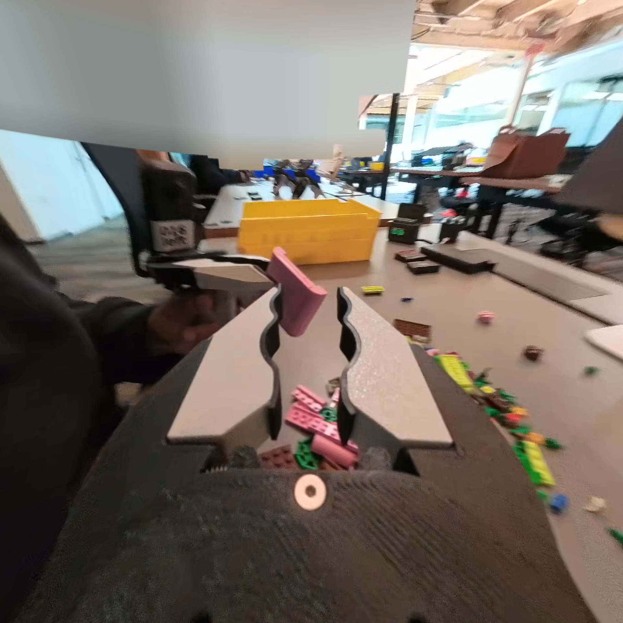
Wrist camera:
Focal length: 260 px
Please report the distance between the lens and pixel (498, 339).
Roughly 33 centimeters.
From the camera, how far is pixel (477, 545)?
Roughly 4 centimeters.
Which object, pixel (416, 437) or pixel (533, 136), has more distance to the camera?
Pixel (533, 136).
What's the camera's distance to pixel (520, 237)?
Roughly 307 centimeters.
Tell me the distance between pixel (498, 339) and pixel (94, 248).
Roughly 409 centimeters.
